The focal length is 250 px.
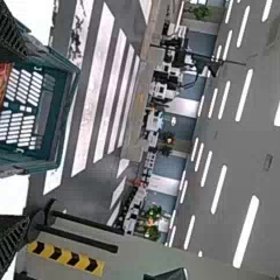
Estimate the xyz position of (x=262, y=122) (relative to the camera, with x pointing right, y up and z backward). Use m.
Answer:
(2.218, 0.311, -4.747)

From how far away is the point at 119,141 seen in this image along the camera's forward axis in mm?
6121

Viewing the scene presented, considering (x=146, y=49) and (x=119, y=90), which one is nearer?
(x=119, y=90)

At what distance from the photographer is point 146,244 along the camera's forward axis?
10.035 ft

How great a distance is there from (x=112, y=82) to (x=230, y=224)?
11.656ft

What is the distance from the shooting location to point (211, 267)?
286.9cm

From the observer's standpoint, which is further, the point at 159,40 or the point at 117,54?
the point at 159,40

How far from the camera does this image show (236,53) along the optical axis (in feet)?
27.828

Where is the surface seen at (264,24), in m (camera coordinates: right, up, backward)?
(2.895, 2.695, -6.045)

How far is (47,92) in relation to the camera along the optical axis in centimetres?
48.8

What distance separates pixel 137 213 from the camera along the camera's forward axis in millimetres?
10045

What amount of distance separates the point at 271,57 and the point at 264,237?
3453mm

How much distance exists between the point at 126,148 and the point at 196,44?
33.073 ft

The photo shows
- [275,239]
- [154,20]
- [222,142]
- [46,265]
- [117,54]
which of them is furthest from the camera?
[222,142]

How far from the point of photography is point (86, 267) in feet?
7.918

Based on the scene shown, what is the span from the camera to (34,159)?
18.47 inches

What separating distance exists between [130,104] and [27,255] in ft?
14.570

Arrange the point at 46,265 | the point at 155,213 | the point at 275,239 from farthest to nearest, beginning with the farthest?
the point at 155,213 > the point at 275,239 > the point at 46,265

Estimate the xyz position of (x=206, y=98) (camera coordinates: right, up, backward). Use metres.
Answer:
(3.367, 2.102, -13.015)

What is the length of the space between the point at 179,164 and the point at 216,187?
8.479m

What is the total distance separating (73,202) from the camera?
3668mm

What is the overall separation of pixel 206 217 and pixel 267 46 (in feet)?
14.906

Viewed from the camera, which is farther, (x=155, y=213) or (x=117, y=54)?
(x=155, y=213)
